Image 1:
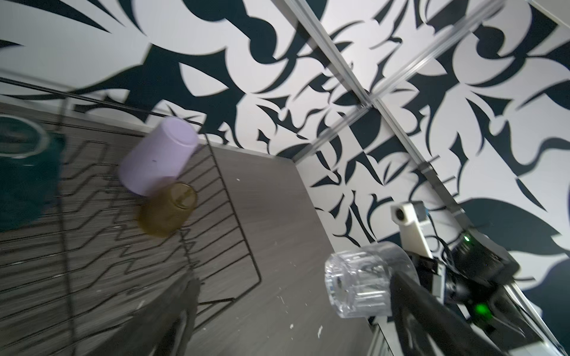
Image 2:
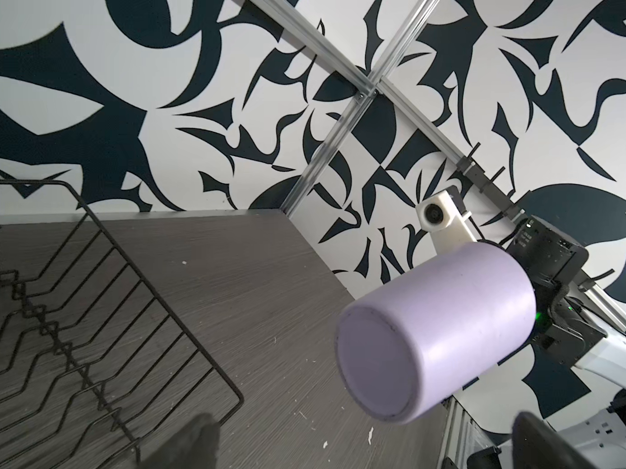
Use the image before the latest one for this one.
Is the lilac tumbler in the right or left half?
left
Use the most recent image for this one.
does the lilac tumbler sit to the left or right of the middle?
right
